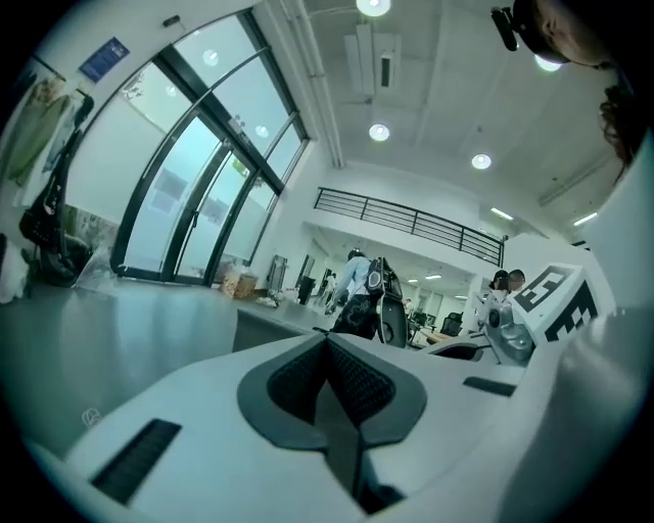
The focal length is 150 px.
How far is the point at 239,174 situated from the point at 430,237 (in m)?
5.075

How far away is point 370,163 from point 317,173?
1909 millimetres

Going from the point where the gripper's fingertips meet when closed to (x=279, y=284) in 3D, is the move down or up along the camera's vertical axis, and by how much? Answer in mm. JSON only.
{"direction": "down", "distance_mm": 663}

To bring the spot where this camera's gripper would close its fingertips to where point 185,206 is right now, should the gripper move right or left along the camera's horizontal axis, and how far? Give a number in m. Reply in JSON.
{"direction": "left", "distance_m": 2.089}

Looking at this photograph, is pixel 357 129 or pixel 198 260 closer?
pixel 198 260

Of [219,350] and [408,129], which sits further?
[408,129]

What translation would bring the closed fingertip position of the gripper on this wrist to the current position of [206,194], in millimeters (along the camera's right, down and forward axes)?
(-1918, -1098, 1931)

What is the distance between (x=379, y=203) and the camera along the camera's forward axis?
4550 mm

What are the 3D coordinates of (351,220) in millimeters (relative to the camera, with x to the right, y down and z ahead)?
(762, -1157, 4472)

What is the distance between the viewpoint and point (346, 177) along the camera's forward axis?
501.2 centimetres

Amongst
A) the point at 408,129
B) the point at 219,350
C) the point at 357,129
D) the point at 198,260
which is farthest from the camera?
the point at 357,129

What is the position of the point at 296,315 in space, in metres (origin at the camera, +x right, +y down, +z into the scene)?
(-0.634, 1.256, 3.318)

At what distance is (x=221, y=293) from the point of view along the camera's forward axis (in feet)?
8.544

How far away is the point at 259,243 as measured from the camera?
3.610 m

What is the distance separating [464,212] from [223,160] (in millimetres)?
6527

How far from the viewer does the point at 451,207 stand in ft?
13.342

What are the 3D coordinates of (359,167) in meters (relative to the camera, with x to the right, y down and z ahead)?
(1.214, -3.303, 5.003)

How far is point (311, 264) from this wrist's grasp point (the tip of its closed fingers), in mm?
7101

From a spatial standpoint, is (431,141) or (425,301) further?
(425,301)

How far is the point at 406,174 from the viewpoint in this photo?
4591mm

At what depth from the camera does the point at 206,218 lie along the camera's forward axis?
2201 mm

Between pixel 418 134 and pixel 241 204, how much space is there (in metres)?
5.526

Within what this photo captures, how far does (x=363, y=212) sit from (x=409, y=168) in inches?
92.60

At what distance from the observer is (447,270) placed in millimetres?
4078

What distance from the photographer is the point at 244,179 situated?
8.621 feet

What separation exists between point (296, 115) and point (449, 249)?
5516 mm

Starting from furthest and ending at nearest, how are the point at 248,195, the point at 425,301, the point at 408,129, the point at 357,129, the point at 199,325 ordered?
the point at 425,301, the point at 357,129, the point at 408,129, the point at 248,195, the point at 199,325
